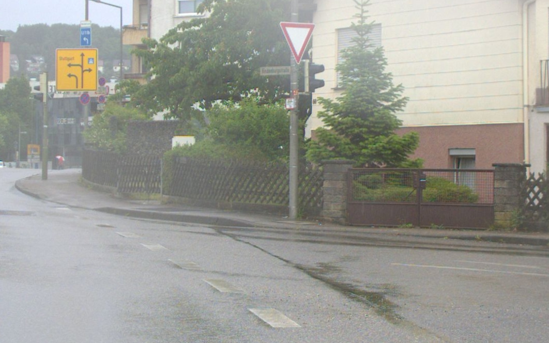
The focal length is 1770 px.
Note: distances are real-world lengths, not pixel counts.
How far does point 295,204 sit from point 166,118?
20627 mm

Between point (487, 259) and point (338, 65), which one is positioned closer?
point (487, 259)

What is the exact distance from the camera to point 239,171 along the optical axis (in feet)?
111

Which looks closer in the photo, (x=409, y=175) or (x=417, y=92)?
(x=409, y=175)

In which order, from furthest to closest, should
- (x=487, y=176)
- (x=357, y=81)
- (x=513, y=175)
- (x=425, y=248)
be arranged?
(x=357, y=81)
(x=487, y=176)
(x=513, y=175)
(x=425, y=248)

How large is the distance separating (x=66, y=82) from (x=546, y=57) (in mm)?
31733

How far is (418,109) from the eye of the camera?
118 feet

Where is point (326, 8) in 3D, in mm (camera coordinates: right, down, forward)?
(1146, -3536, 38801)

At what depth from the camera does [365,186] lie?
31242 mm

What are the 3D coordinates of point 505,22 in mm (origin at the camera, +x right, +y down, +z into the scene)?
(4363, -2787, 33701)

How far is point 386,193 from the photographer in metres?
31.3

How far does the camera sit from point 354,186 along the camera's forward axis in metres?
31.1

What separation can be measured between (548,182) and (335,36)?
35.6 feet

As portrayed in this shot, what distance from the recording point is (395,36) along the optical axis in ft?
121

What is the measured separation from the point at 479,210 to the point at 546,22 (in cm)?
499

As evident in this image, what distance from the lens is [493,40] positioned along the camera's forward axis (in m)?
34.0

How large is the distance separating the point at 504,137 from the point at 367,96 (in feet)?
10.7

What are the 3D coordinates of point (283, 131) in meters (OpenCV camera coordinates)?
(0.17, -0.80, 36.30)

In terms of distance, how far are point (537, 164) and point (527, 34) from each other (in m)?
4.96

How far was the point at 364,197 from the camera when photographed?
31.3 meters

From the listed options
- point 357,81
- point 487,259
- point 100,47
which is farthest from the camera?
point 100,47

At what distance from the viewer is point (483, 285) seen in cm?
1825

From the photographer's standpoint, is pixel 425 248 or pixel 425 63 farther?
pixel 425 63
